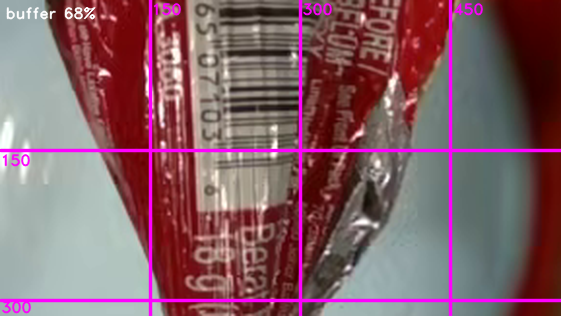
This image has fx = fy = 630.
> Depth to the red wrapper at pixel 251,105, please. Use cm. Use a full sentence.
The distance between the lens and the red wrapper at pixel 251,105 is 7 centimeters.
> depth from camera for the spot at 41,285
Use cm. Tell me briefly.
The camera depth at the spot at 41,285 is 17 centimeters.
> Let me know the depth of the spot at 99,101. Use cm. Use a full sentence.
The spot at 99,101 appears at a camera distance of 7 centimeters.
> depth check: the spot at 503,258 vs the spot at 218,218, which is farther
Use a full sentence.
Between the spot at 503,258 and the spot at 218,218, the greater distance from the camera belongs to the spot at 503,258.
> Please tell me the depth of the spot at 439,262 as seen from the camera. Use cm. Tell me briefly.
The spot at 439,262 is at a depth of 16 centimeters.
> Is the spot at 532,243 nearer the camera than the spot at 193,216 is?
nope
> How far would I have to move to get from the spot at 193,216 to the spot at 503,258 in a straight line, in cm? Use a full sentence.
The Euclidean distance from the spot at 193,216 to the spot at 503,258 measures 11 centimeters.
